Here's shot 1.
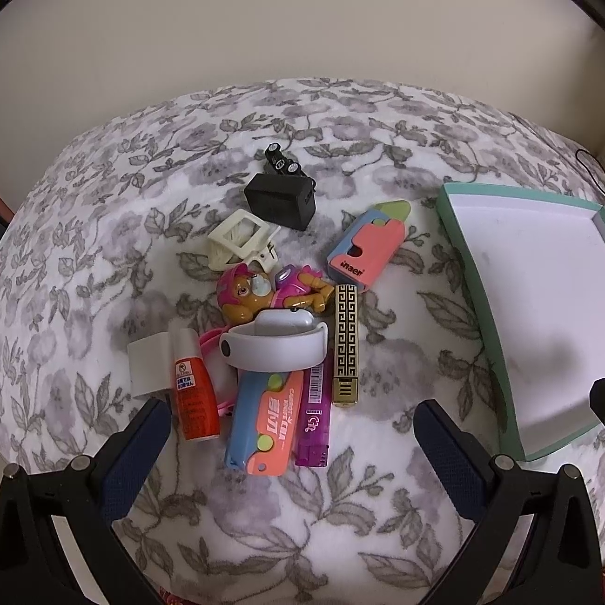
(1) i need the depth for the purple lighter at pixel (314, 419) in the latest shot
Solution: 170 mm
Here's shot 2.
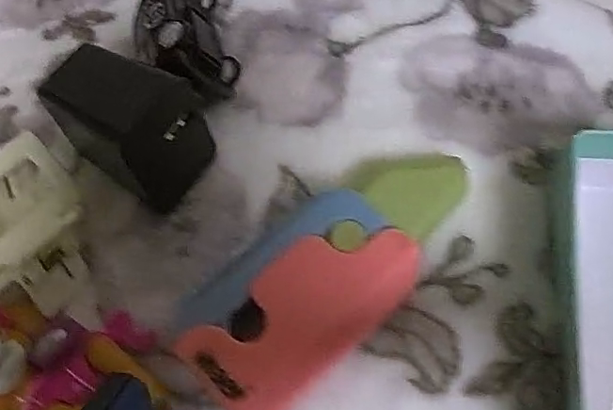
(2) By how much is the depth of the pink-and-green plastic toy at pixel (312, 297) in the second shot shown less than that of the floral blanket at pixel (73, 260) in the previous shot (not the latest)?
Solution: 122 mm
